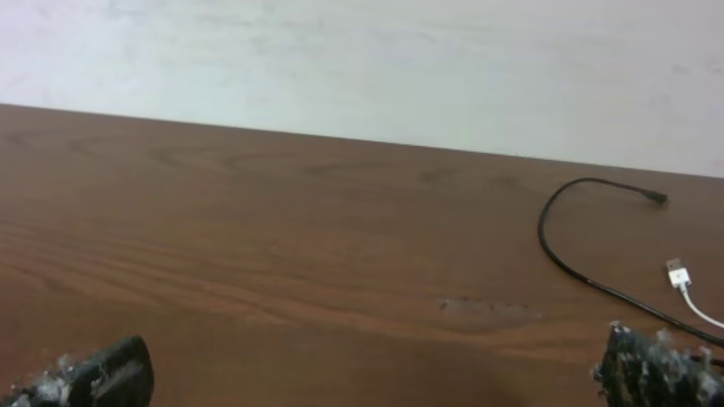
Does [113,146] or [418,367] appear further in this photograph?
[113,146]

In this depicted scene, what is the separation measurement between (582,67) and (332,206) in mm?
344

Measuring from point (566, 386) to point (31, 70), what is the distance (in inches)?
29.09

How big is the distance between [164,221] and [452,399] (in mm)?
309

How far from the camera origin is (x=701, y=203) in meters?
0.519

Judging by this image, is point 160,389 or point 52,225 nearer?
point 160,389

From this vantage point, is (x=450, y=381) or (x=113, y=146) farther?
(x=113, y=146)

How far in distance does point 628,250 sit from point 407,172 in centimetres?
24.8

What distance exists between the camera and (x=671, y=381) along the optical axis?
72 millimetres

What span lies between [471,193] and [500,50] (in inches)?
6.99

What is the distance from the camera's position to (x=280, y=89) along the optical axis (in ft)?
1.928

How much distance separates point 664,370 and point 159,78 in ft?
2.118

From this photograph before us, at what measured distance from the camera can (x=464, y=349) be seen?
1.029 ft

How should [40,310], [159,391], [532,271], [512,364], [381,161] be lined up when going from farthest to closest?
[381,161] → [532,271] → [40,310] → [512,364] → [159,391]

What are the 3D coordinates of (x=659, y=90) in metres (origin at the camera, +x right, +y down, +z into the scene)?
(0.359, -0.136, 0.540)

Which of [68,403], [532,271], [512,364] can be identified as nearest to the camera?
[68,403]

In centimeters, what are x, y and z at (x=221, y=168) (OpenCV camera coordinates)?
(-16.4, -4.0, 53.1)

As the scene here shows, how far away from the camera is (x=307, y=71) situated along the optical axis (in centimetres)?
57.2

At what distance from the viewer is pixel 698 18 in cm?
50.0

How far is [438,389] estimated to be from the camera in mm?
284

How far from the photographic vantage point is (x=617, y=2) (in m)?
0.502

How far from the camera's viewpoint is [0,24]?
59.8 centimetres

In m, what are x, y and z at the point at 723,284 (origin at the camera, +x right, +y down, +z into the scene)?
(0.322, 0.072, 0.392)
